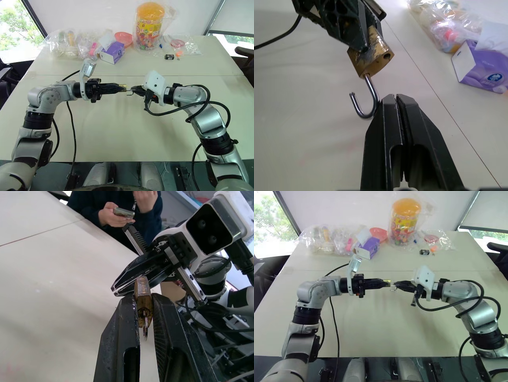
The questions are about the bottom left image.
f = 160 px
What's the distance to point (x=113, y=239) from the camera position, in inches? Depth: 25.3 inches.
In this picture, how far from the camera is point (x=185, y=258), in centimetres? 15.8 centimetres, roughly.
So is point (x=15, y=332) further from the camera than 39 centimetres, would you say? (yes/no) No
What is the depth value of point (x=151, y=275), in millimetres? Somewhere near 153 millimetres.
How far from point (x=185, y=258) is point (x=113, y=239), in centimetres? They're about 52.2 centimetres apart.
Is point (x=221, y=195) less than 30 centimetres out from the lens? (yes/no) Yes
